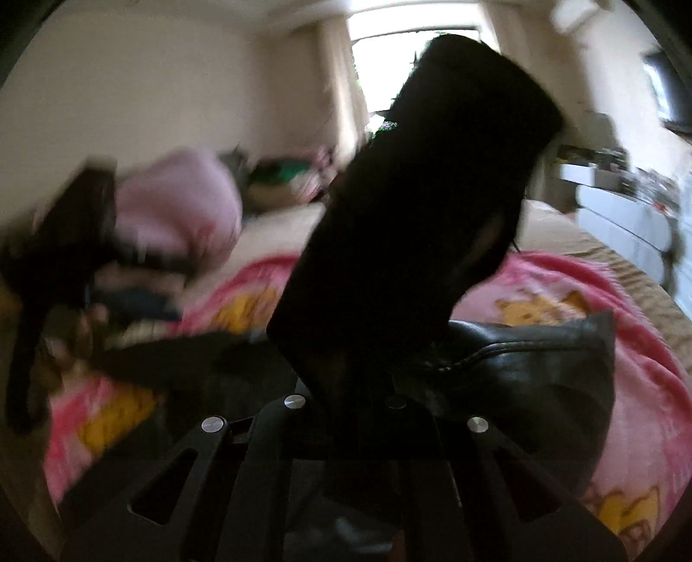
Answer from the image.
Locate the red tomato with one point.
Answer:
There isn't a red tomato in this view.
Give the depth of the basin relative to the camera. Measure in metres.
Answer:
I can't spot any basin.
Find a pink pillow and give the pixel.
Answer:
(182,208)
